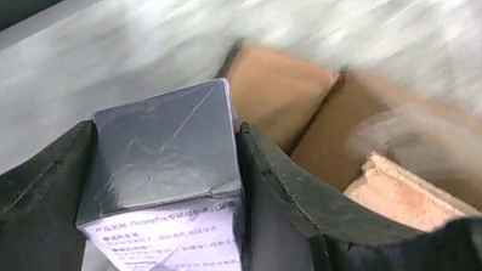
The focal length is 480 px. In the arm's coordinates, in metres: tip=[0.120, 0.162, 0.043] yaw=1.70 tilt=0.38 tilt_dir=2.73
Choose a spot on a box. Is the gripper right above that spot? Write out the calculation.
Box: at (162, 207)
Spot straight below the gripper: (165, 133)
Gap right in the image ≈ -0.007 m
Gap up in the image ≈ 0.007 m (as if seen from straight overhead; perspective puts the point's pixel below the landing spot)
Image right, in the arm's axes = (cos(yaw), sin(yaw)) = (cos(1.70), sin(1.70)) = (-0.129, 0.992)
Image up, in the arm's axes = (-sin(yaw), cos(yaw)) = (-0.992, -0.129)
Move = gap right × image right + gap up × image up = -0.007 × (-0.129, 0.992) + 0.007 × (-0.992, -0.129) = (-0.006, -0.008) m
New position = tip + move = (0.120, 0.162) + (-0.006, -0.008) = (0.114, 0.154) m
Length of the move = √((-0.006)² + (-0.008)²) = 0.010 m
Lined up (within 0.02 m)? 0.010 < 0.02, so yes
